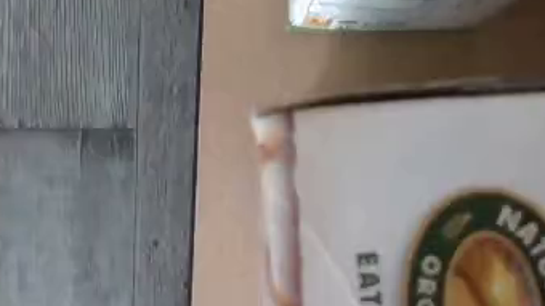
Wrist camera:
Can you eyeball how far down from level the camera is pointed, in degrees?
85

